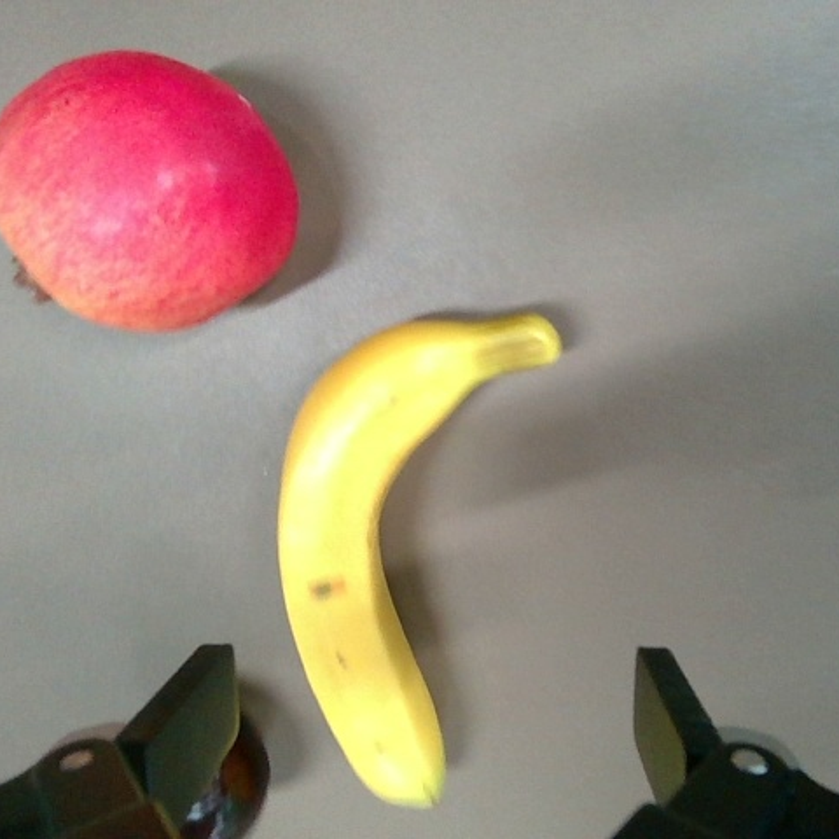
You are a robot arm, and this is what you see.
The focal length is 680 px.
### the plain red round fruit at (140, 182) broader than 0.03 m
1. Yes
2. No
1.

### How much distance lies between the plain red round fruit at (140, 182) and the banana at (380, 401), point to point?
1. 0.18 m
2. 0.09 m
2.

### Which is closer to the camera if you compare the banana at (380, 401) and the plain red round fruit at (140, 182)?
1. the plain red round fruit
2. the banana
1.

